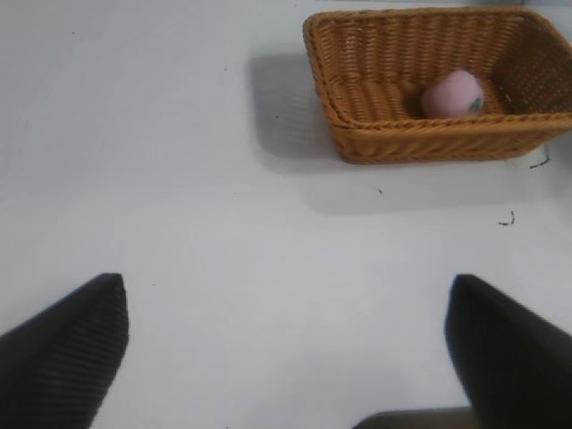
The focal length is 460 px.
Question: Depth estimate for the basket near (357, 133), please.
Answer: about 0.362 metres

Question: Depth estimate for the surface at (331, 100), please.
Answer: about 0.379 metres

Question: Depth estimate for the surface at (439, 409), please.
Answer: about 0.311 metres

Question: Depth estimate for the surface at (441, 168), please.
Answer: about 0.437 metres

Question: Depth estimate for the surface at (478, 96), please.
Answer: about 0.434 metres

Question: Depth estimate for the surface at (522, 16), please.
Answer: about 0.465 metres

